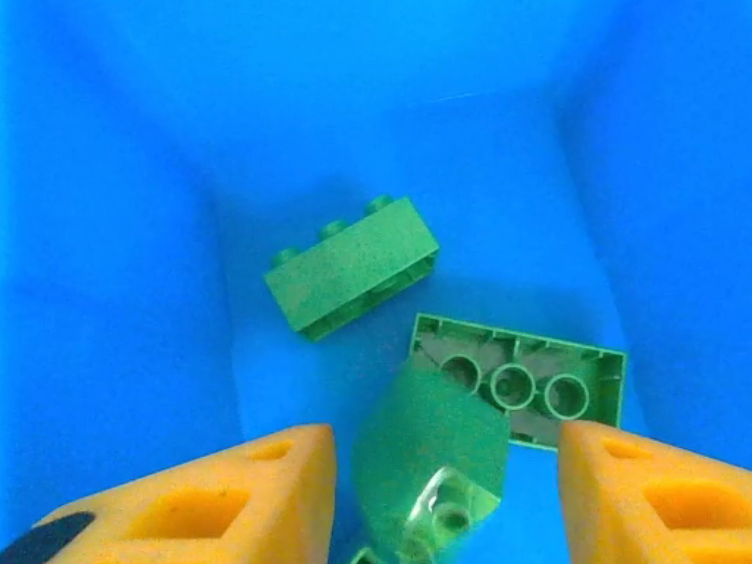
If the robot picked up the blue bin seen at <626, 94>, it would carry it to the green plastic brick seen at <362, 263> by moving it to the left in the frame.
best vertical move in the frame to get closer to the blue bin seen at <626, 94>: up
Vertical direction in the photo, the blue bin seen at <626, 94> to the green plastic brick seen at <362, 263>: down.
